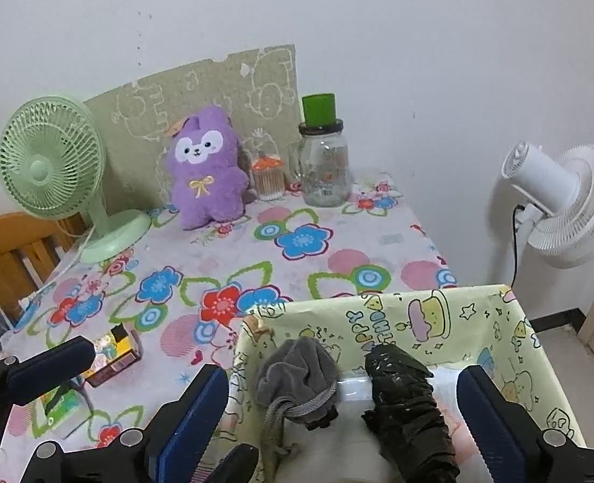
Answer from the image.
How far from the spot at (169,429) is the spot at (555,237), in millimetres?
705 millimetres
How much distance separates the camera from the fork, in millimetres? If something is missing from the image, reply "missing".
missing
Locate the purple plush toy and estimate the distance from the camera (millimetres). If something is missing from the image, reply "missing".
(205,171), 550 millimetres
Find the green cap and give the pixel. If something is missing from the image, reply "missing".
(319,109)
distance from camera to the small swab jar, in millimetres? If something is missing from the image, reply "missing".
603 millimetres
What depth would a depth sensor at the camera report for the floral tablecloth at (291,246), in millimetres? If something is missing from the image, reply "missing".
479 millimetres
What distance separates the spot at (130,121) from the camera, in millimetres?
605 millimetres
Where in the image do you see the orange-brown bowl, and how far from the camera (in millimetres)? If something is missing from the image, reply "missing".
missing
